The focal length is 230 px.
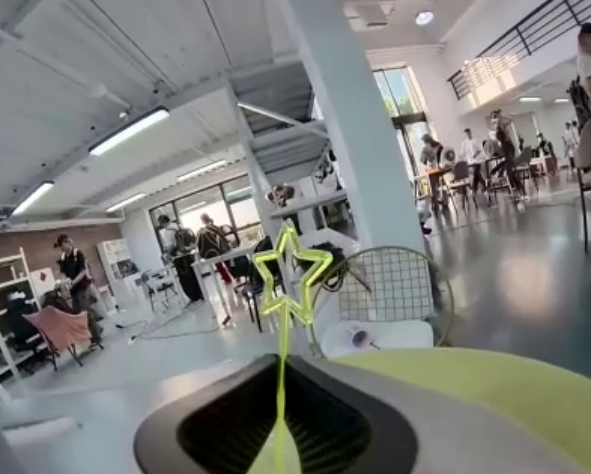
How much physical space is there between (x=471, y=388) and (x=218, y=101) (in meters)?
3.564

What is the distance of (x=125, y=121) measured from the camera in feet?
7.698

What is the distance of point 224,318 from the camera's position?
8.991 feet

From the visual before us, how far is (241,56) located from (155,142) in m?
2.048

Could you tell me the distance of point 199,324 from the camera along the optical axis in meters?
2.704

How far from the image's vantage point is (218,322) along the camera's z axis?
2.619m

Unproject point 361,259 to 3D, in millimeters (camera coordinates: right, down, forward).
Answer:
(304, 103, 1022)

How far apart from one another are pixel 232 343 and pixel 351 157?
6.498 ft

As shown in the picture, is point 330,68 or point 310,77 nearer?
point 330,68

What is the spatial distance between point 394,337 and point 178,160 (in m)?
4.423

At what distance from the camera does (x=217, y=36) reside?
1.693m

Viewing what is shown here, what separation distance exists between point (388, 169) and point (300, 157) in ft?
3.586

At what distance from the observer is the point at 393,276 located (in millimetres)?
994

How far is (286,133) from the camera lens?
1215 mm

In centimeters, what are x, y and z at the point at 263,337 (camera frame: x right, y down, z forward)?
(-29.6, 95.8, 202.8)

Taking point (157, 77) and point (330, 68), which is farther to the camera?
point (157, 77)

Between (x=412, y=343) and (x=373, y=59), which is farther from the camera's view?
(x=373, y=59)

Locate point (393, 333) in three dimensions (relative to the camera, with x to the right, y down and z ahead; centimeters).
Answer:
(35.1, 34.1, 74.1)

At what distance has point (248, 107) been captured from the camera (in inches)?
44.03

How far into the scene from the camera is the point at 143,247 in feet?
14.221

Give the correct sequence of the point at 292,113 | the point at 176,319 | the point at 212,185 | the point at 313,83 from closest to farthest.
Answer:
the point at 313,83 < the point at 292,113 < the point at 176,319 < the point at 212,185

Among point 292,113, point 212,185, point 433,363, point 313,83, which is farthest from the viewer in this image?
point 212,185

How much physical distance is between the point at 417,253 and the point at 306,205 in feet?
2.207
